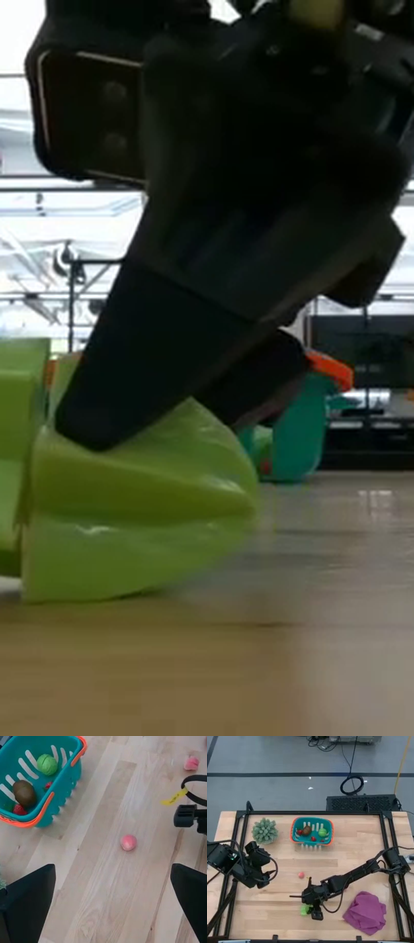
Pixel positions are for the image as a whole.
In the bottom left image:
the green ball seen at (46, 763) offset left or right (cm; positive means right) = -13.4
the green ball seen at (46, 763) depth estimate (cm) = 44.5
